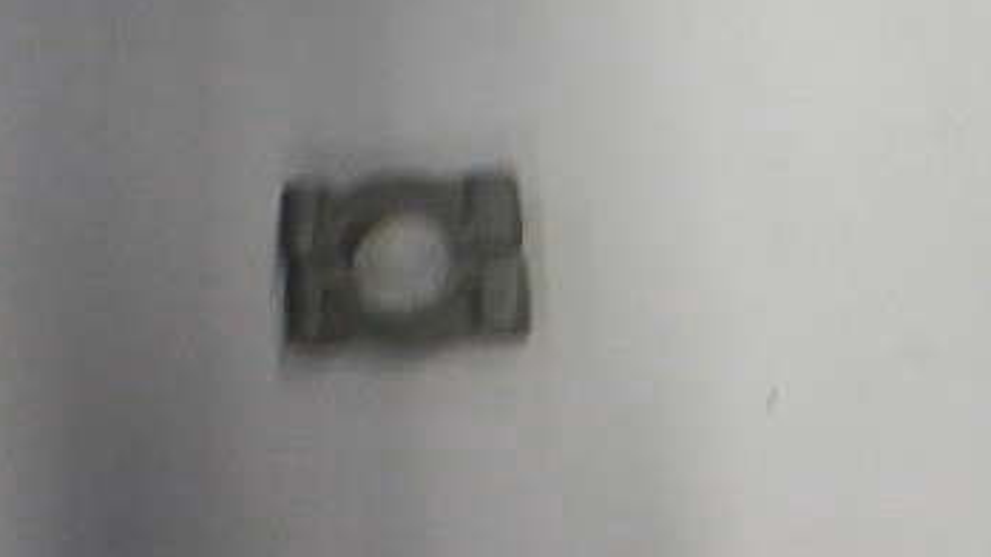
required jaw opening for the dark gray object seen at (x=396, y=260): 5.1 cm
